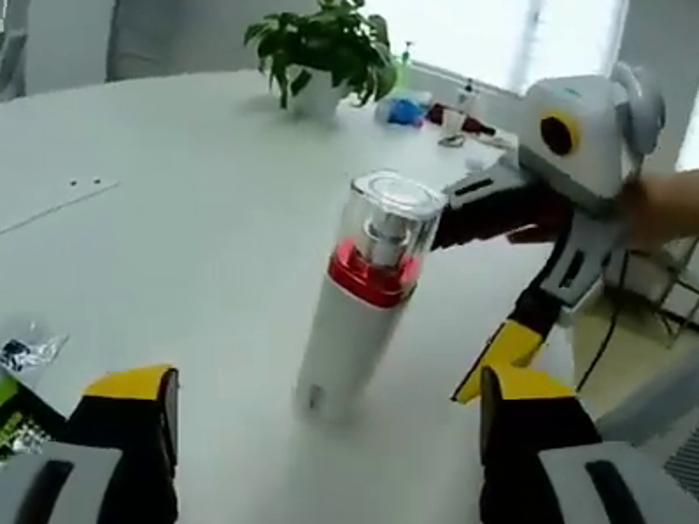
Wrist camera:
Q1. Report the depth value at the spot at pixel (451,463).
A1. Estimated at 0.227 m.

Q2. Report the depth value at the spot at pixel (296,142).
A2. Estimated at 0.689 m.

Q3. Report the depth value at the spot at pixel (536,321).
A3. Estimated at 0.170 m.

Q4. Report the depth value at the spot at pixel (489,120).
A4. Estimated at 2.011 m.

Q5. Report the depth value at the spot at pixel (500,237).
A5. Estimated at 0.547 m.

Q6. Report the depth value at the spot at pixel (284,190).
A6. Estimated at 0.507 m.

